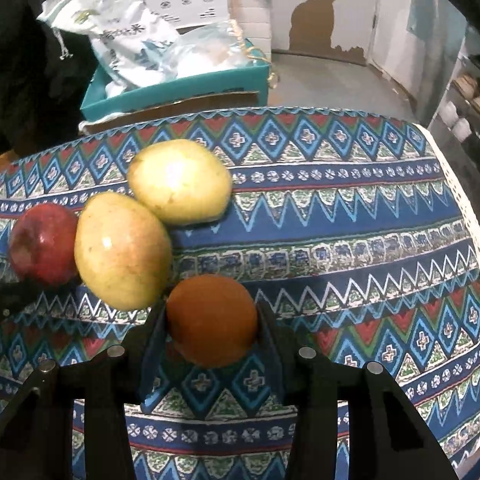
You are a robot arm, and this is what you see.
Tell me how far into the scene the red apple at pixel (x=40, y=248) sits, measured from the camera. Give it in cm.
Roughly 13.8 centimetres
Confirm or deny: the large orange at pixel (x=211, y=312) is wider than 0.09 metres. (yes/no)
No
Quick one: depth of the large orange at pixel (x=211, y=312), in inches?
Roughly 3.8 inches
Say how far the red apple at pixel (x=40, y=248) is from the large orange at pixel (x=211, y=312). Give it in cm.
Roughly 13.1 centimetres
